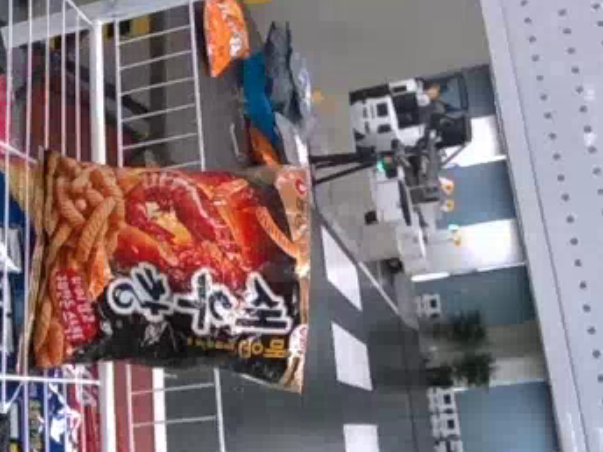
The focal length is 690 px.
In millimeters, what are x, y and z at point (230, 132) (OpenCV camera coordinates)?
(-166, -218, 1614)

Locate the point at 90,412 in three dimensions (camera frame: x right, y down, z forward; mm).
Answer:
(-177, 157, 570)

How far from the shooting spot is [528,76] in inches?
20.94

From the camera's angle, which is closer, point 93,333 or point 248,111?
point 93,333

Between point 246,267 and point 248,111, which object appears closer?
point 246,267

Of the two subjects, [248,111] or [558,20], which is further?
[248,111]

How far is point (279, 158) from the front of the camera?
173.2 cm

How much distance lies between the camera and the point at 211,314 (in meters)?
0.494

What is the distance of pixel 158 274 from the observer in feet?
1.599

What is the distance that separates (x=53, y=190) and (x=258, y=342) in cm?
18.6

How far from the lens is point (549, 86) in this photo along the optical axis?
0.525 meters

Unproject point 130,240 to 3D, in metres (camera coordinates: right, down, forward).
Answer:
(-0.121, 0.011, 0.484)

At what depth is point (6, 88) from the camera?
67.4 centimetres

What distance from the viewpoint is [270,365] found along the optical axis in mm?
507

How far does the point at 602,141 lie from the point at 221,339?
309 millimetres

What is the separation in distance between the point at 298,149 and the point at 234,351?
1379 mm

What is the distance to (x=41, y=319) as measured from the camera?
47.6 cm

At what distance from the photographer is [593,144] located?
0.506 m

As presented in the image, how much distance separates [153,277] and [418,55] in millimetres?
2127

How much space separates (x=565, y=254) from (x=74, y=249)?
346mm
